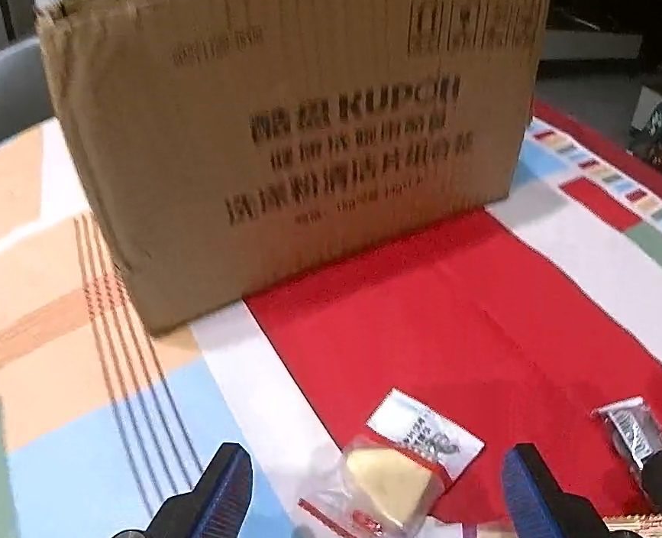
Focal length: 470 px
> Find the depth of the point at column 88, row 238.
Around 0.288 m.
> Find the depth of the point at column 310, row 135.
Around 0.191 m.
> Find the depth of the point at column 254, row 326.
Around 0.223 m.
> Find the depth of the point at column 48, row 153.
Around 0.402 m.
